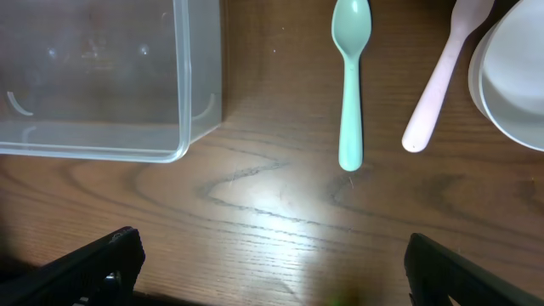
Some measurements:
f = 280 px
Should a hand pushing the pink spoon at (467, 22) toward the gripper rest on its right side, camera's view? yes
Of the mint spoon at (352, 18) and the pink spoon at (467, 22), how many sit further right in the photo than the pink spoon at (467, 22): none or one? none
